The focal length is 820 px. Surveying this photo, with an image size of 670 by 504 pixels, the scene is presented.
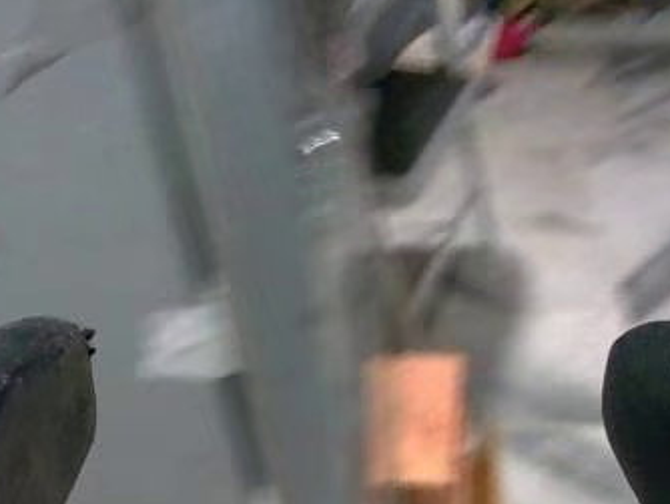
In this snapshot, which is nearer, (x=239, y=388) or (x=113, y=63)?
(x=113, y=63)

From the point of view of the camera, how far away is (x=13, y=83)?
0.260 m

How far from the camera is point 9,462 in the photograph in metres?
0.072

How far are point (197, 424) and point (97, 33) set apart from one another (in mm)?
167

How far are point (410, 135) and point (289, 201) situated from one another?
30.12 inches

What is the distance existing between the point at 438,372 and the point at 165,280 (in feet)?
2.302

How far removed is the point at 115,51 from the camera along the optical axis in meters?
0.252

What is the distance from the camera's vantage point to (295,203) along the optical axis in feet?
0.955

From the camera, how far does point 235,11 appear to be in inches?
9.92

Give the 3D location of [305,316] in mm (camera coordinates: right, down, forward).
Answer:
(-12, 26, 319)

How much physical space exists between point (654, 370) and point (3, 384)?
69 millimetres

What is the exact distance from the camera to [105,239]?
0.955ft

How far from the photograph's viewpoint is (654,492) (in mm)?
92

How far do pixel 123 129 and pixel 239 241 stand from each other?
56 mm

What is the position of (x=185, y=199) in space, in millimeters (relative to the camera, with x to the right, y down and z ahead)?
(-51, -17, 280)

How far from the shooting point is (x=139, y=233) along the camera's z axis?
288 mm

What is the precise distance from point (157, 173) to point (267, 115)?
0.137 feet

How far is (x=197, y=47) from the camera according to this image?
0.253 metres

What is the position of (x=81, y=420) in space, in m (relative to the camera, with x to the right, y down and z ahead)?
(-0.030, 0.020, 0.095)
